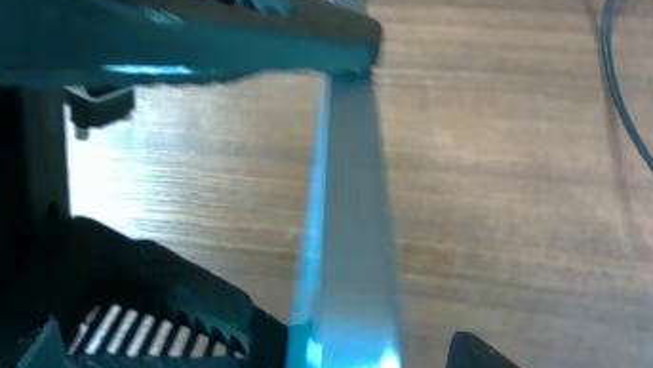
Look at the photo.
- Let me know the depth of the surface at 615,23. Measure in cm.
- 36.4 centimeters
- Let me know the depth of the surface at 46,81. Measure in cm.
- 9.1 centimeters
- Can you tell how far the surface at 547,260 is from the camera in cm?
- 33.3 centimeters
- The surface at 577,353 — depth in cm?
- 32.1 centimeters
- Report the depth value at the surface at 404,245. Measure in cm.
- 33.7 centimeters
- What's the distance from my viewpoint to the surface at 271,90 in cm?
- 36.4 centimeters
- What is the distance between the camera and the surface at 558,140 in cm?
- 34.8 centimeters
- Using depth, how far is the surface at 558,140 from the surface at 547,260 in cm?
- 6.6 centimeters
